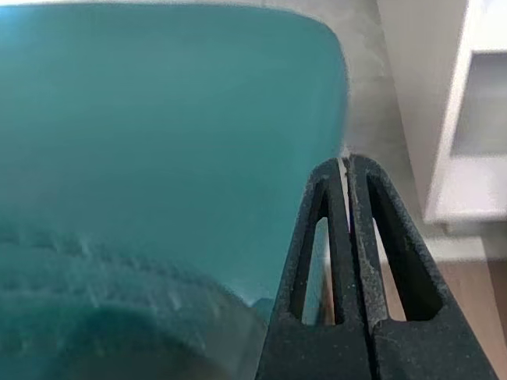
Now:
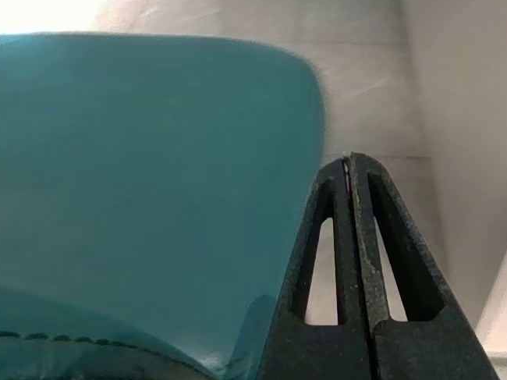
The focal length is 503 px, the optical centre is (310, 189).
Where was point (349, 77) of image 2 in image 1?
[316, 13]
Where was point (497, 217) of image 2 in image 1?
[434, 93]
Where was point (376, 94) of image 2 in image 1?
[341, 26]
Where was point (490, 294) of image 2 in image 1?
[433, 161]
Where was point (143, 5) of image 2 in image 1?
out of view
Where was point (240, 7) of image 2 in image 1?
out of view
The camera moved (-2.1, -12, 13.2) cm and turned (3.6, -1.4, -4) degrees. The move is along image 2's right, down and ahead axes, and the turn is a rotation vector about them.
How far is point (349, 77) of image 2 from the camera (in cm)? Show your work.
In image 1: (316, 13)
Lens distortion: small
Corrected for the turn = (316, 13) rotated by (-3.6, 1.4, 4) degrees = (339, 49)
Parallax in y = 49 − 77 = -28 px
Pixels from centre = 49 − 189 = -140 px
Depth = (focal length × move down − pixels from centre × move ahead) ÷ parallax = (503 × (-12) − (-140) × 13.2) ÷ (-28) = (-6036 − (-1848)) ÷ (-28) = -4188 ÷ (-28) = 149.6 cm
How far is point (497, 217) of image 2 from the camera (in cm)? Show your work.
In image 1: (434, 93)
Lens distortion: small
Corrected for the turn = (434, 93) rotated by (-3.6, 1.4, 4) degrees = (451, 134)
Parallax in y = 134 − 217 = -83 px
Pixels from centre = 134 − 189 = -55 px
Depth = (focal length × move down − pixels from centre × move ahead) ÷ parallax = (503 × (-12) − (-55) × 13.2) ÷ (-83) = (-6036 − (-726)) ÷ (-83) = -5310 ÷ (-83) = 64.0 cm
